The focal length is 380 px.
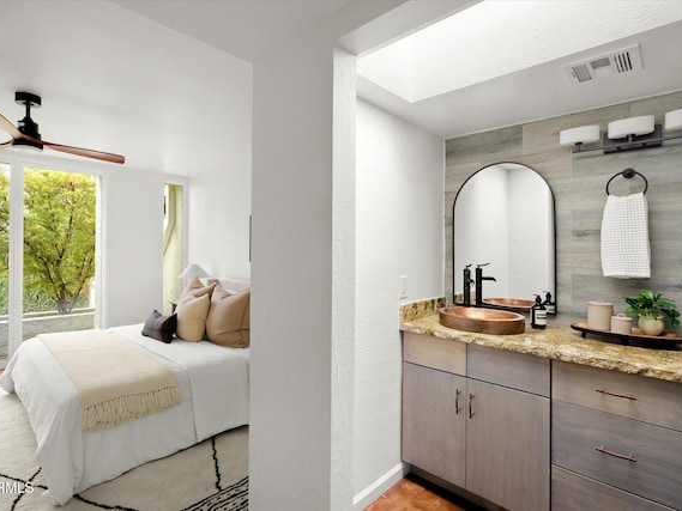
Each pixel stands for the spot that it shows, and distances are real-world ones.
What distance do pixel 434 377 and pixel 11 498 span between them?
2.45m

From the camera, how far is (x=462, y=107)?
7.23ft

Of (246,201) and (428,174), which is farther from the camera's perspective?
(246,201)

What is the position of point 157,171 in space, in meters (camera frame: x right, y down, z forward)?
(-2.55, -1.17, 5.16)

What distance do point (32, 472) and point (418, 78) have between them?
3288 mm

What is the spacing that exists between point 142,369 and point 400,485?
186cm

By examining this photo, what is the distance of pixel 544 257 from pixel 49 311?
5246 mm

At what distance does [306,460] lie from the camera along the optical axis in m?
1.48

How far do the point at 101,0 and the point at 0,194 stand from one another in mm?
3753

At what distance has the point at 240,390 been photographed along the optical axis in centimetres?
294

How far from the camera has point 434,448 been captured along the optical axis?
219 cm

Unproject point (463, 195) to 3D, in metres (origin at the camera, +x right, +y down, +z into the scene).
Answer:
(0.87, -0.43, 2.71)

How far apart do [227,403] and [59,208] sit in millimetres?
3485

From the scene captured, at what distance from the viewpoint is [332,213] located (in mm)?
1415

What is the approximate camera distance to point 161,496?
2090 millimetres

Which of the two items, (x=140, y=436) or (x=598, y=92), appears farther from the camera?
(x=140, y=436)

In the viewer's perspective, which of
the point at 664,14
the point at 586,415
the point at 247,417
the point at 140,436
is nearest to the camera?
the point at 664,14

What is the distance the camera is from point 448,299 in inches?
109

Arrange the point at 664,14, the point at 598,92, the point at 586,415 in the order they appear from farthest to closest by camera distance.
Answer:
the point at 598,92 > the point at 586,415 > the point at 664,14

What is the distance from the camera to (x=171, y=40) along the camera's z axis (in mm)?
1915

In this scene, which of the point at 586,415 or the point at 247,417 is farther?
the point at 247,417

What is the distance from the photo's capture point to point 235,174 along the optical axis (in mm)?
4742

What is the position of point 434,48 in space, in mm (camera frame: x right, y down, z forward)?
(509, -1133, 2071)
